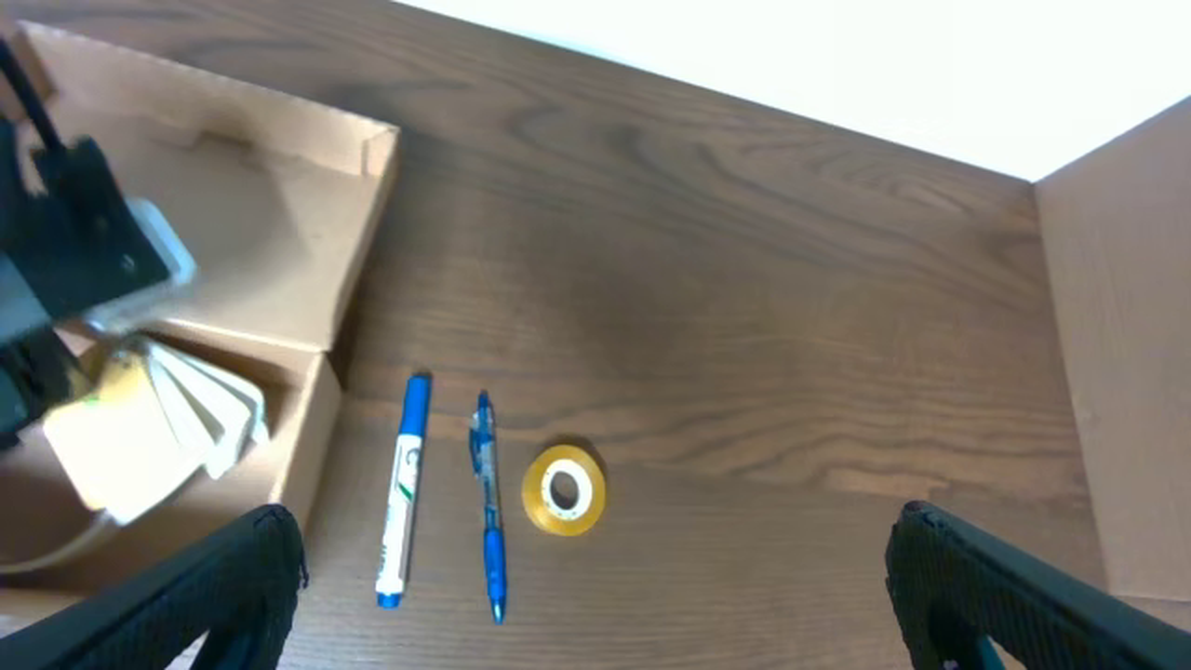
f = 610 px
width of the tape roll near (564, 520) (inches): 2
Euclidean distance the box near (254, 216) to the blue pen near (415, 412) (inches): 6
